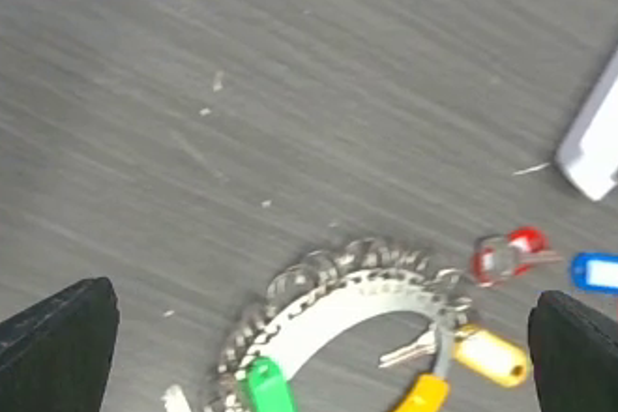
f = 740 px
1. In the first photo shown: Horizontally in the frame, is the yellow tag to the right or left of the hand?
right
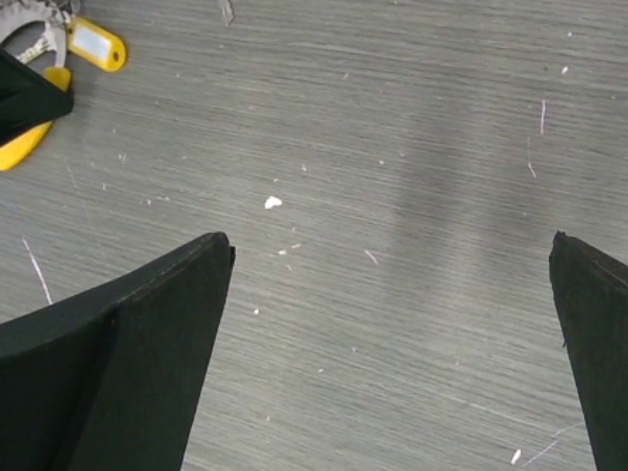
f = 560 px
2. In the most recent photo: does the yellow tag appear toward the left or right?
left
